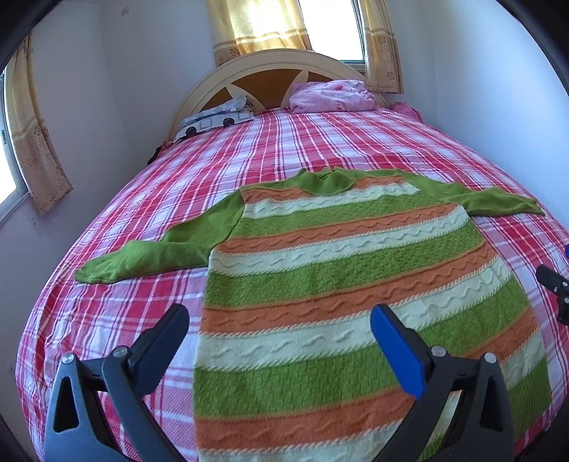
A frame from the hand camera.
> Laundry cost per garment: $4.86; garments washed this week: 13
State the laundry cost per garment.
$4.86 per garment
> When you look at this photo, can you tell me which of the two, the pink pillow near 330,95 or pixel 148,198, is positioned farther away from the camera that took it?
pink pillow near 330,95
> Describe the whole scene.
A striped knitted sweater is laid out on a bed with a pink and white checked cover. Pillows rest near a curved headboard, with curtained windows around the room. Dark gripper fingers reach in from the bottom of the view.
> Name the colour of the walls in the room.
The walls are a pale bluish grey.
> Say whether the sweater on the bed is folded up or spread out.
Spread out flat
